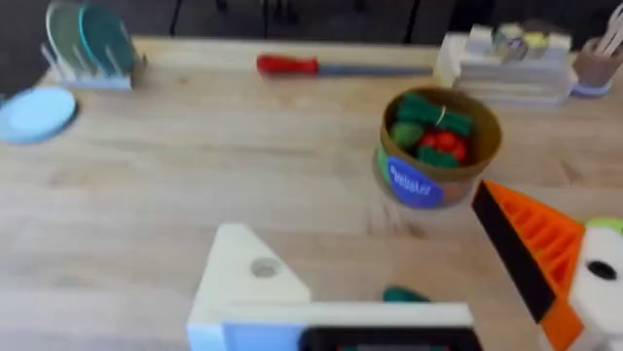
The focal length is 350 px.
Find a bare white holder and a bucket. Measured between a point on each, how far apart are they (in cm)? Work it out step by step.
Bare white holder: at (88, 78), depth ~ 59.0 cm
Bucket: at (429, 186), depth ~ 40.5 cm
Gap in the image plane ~ 53.6 cm
Depth gap = 59.0 - 40.5 = 18.5 cm
Straight-line distance = sqrt(gap in the image plane**2 + depth gap**2) = sqrt(53.6**2 + 18.5**2) = 56.7 cm
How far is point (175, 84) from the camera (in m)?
0.611
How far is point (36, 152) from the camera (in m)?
0.520
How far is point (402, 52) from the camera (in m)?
0.661
